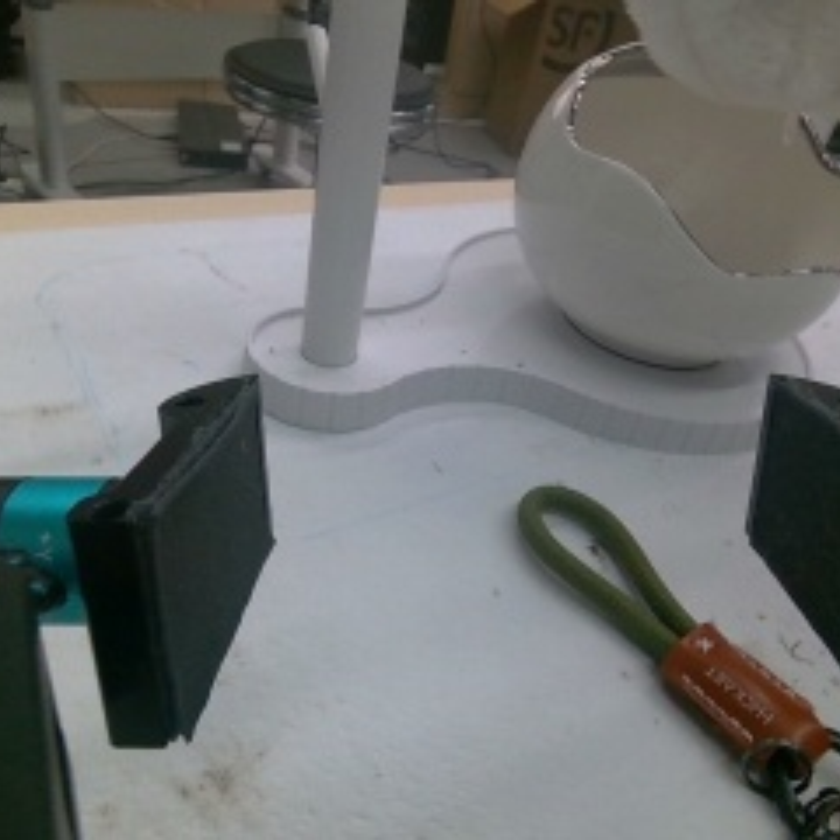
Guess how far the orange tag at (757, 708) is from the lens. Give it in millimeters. 182 millimeters
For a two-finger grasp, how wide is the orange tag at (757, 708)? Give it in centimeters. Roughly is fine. 2 centimeters
